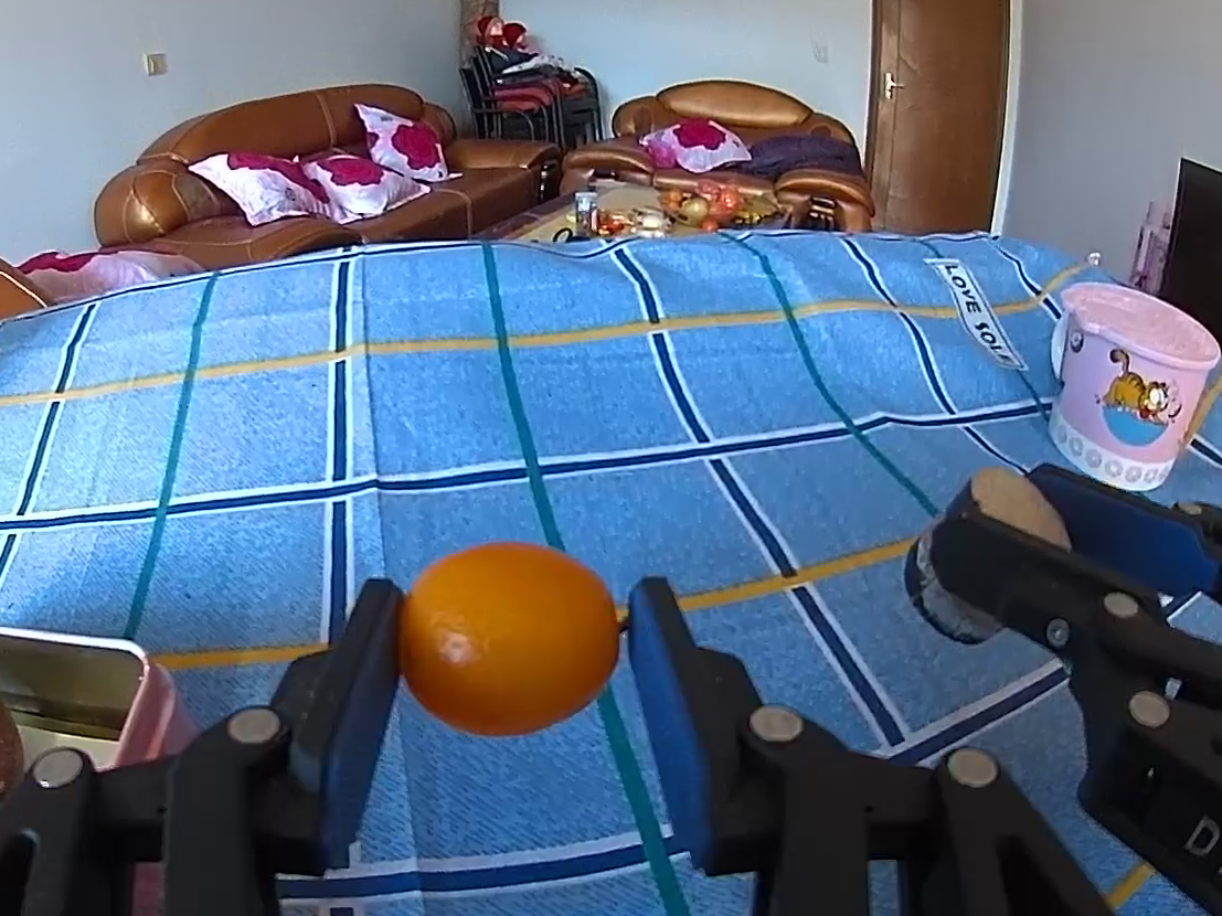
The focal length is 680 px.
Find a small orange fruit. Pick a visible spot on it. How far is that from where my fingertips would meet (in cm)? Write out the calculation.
Where the fingertips would meet: pixel (513, 602), depth ≈ 13.1 cm
Small orange fruit: pixel (507, 629), depth ≈ 10.5 cm
Ahead = object depth - fingertip depth = 10.5 - 13.1 = -2.6 cm
Right of the fingertips ≈ -0.1 cm
Down from the fingertips ≈ -0.2 cm
Distance = √(ahead² + right² + down²) = √((-2.6)² + (-0.1)² + (-0.2)²) = 2.6 cm
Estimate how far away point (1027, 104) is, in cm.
275.7
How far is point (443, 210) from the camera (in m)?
2.463
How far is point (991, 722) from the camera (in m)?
0.152
